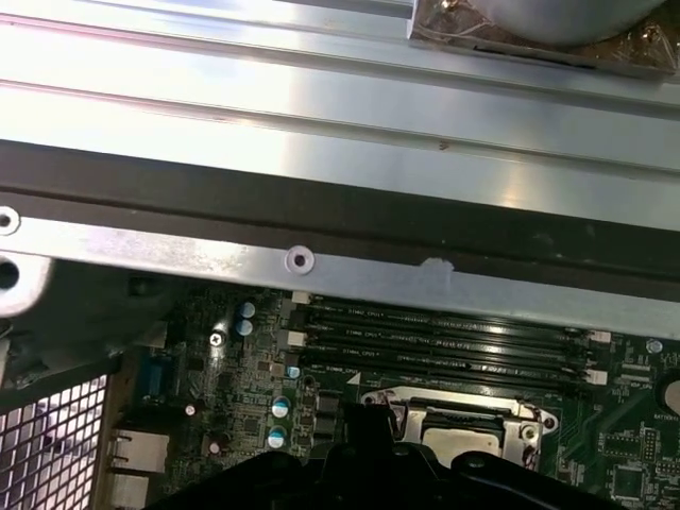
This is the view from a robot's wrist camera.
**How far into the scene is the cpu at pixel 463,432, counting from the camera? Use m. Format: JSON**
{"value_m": 0.208}

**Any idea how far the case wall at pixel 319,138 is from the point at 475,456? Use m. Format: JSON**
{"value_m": 0.191}

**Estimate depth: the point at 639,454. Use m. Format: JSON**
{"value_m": 0.217}

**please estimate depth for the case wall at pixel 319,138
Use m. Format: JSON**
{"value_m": 0.248}

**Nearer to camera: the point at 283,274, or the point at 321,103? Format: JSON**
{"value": "point at 283,274"}

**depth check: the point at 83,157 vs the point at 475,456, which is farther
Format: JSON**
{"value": "point at 475,456"}

